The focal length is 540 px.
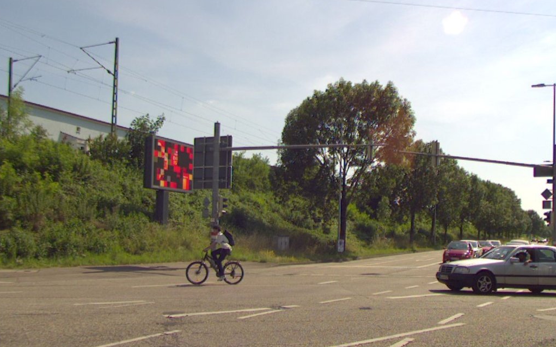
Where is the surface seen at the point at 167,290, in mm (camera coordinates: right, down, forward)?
(-2950, 2994, 14204)

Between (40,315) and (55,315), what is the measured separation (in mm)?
233

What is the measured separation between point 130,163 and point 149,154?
8.60 m

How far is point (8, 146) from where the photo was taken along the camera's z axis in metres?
26.7

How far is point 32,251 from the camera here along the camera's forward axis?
21705 millimetres

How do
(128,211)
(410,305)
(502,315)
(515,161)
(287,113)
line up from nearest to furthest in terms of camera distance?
(502,315) < (410,305) < (515,161) < (128,211) < (287,113)

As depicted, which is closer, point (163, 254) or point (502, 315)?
point (502, 315)

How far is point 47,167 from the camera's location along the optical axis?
27708mm

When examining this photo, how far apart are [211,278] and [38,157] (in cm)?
1601

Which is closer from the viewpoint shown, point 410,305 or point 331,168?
point 410,305

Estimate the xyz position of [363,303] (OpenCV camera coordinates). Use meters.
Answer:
(1.75, 2.57, 10.97)

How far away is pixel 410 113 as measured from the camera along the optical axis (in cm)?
4129

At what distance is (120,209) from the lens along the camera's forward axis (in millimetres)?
28831

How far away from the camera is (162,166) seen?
3015 centimetres

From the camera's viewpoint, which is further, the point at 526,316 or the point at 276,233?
the point at 276,233

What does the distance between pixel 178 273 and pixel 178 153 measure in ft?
37.7

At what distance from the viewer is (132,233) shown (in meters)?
26.5

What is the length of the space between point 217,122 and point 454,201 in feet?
196

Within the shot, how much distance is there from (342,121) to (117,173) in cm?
2018

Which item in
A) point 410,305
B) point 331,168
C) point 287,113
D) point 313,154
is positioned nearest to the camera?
point 410,305

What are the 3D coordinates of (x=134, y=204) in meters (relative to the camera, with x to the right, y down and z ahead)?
(-8.00, 1.67, 29.93)

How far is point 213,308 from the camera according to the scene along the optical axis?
9958mm

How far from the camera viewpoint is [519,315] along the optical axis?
9.25m
